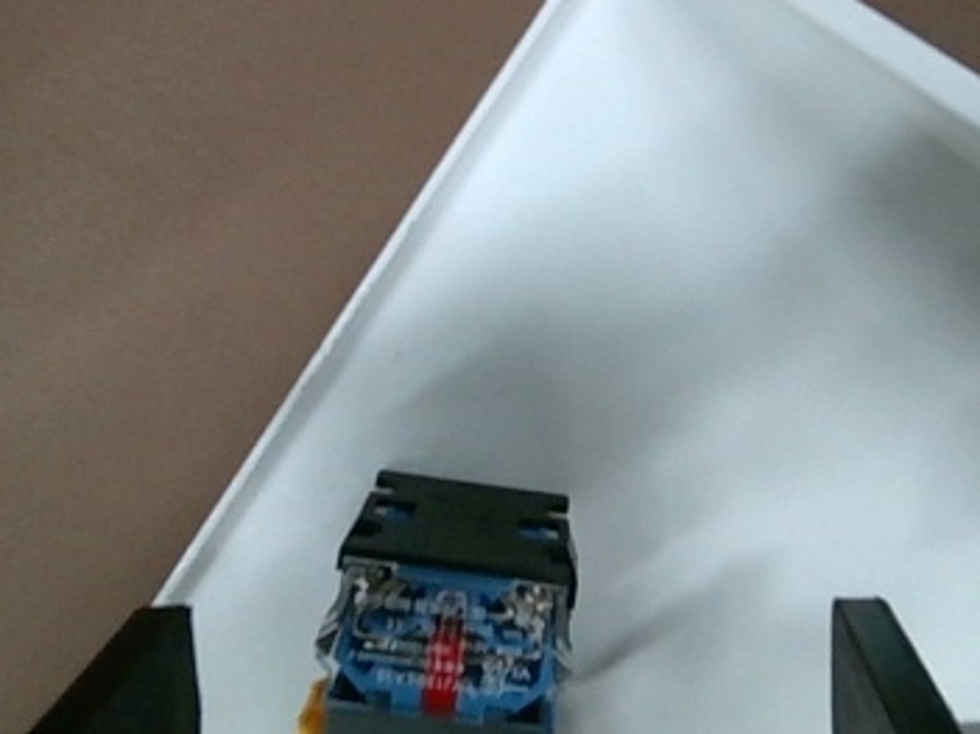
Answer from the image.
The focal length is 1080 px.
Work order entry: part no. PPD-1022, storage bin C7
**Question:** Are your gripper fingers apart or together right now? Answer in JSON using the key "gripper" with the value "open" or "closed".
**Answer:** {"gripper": "open"}

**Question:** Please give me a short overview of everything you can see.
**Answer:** A white, shallow tray or box lid with raised edges lies at an angle on a plain brown surface. Inside it, near the bottom of the view, is a small device with a black top, a clear-looking blue section with metal parts and a red stripe, and a bit of orange at its lower left. Soft shadows fall across the tray, and two dark gripper fingers show at the lower left and lower right.

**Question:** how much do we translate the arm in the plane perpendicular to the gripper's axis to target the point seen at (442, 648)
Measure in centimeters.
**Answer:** Left: 1.0 cm; down: 0.1 cm.

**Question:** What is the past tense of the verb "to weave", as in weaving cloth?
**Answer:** Wove

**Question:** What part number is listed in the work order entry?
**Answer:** The part number listed is PPD-1022.

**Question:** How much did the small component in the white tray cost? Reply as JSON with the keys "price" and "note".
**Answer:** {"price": null, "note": "The price can't be told from the photo."}

